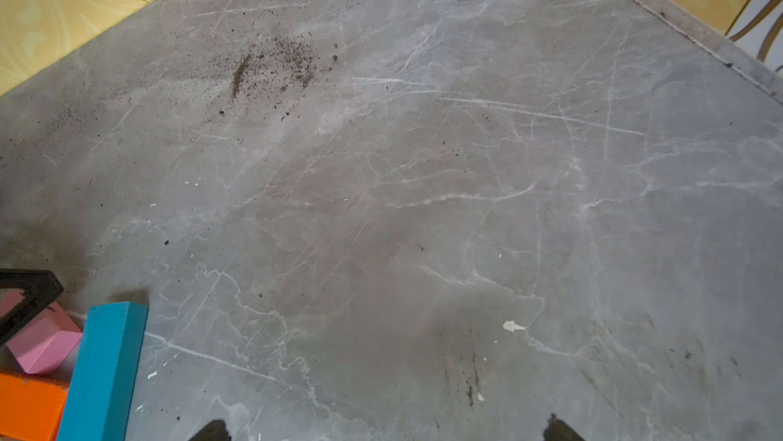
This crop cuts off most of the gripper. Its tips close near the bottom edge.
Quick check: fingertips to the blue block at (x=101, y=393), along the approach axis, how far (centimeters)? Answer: 7
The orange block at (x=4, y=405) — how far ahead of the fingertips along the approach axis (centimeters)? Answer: 7
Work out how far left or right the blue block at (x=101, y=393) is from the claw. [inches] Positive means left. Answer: +6
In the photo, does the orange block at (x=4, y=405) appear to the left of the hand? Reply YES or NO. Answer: YES
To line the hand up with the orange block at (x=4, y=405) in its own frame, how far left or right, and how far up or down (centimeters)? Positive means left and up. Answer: (+23, -7)
